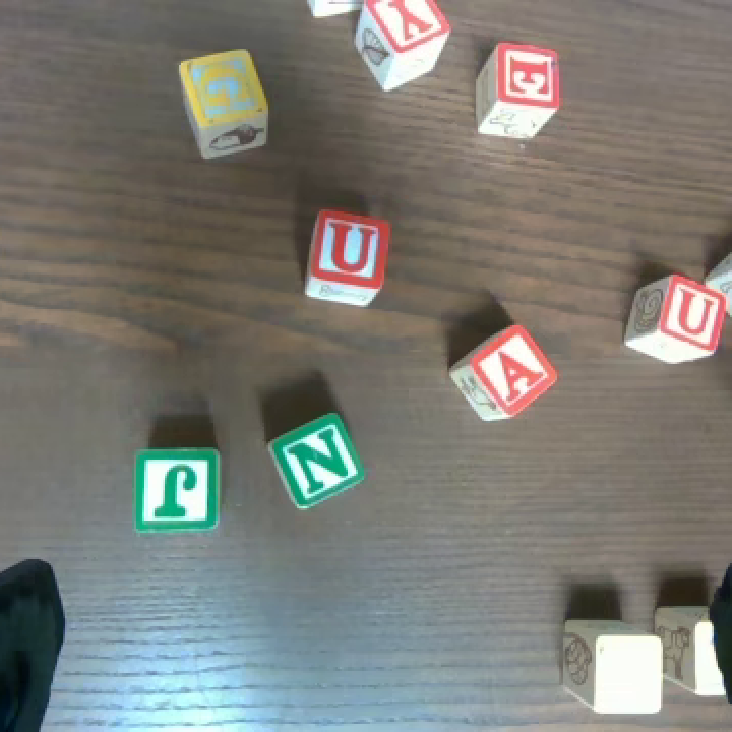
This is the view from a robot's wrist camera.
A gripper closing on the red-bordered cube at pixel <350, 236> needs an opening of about 0.031 metres.
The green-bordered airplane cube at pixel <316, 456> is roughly 0.029 metres across.
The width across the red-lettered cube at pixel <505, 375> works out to 0.037 metres.
